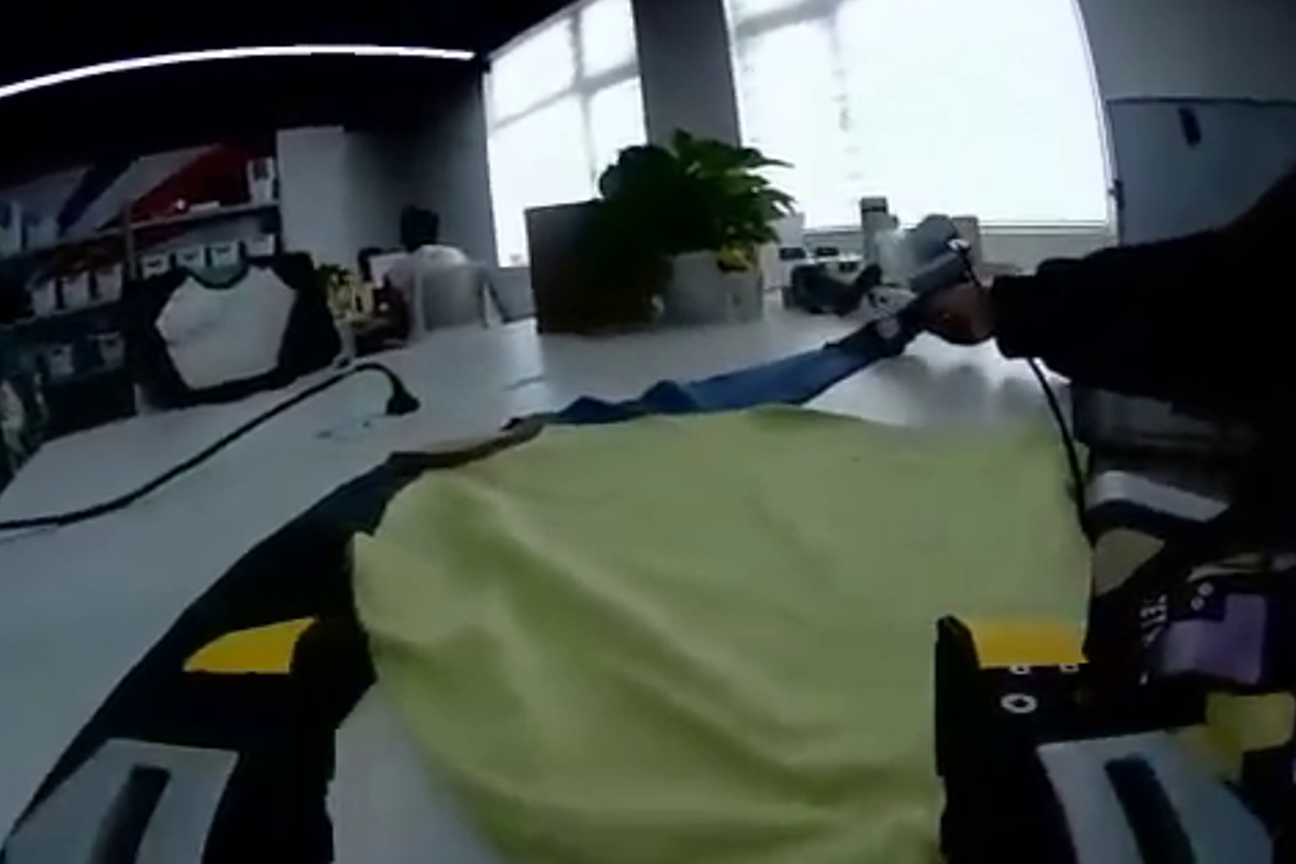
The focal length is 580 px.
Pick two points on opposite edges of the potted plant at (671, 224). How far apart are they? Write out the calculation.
Actual size: about 31.8 cm
Endpoints: (599, 206), (757, 246)
Apparent size = sqrt((757 - 599)^2 + (246 - 206)^2) = 163 px
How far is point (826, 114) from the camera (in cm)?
244.6
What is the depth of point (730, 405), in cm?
48.9
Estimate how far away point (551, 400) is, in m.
0.59
